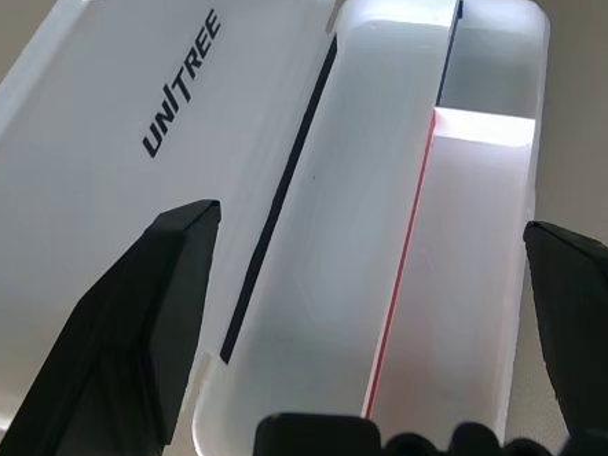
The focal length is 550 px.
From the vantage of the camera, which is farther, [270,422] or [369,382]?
[369,382]

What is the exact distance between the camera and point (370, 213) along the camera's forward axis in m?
0.19

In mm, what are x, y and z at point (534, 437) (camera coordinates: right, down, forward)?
(67, 61, 156)

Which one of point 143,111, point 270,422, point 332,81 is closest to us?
point 270,422

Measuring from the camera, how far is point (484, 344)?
0.554 ft

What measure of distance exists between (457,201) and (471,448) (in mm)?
139

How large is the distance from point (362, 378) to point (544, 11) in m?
0.18

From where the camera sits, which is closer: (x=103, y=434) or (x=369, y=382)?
(x=103, y=434)

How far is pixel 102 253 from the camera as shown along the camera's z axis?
14.2 cm

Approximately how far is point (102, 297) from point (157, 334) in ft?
0.04

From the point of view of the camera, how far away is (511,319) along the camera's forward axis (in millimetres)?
167

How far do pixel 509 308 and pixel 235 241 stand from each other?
0.09 metres

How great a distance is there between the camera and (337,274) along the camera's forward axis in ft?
0.61

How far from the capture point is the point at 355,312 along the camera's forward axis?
17.9cm

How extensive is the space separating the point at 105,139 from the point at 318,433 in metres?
0.10

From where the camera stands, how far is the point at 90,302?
8.6 centimetres

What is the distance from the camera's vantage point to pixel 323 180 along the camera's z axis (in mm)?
207

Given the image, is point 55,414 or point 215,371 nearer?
point 55,414

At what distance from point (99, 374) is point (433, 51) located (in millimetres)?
193

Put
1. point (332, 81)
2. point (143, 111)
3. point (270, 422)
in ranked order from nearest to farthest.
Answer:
1. point (270, 422)
2. point (143, 111)
3. point (332, 81)

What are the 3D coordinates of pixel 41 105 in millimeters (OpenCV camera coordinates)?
(-57, -27, 121)

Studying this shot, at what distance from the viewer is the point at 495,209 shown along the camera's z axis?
0.617ft

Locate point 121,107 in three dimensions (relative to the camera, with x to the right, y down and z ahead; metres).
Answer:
(-0.048, -0.032, 0.144)
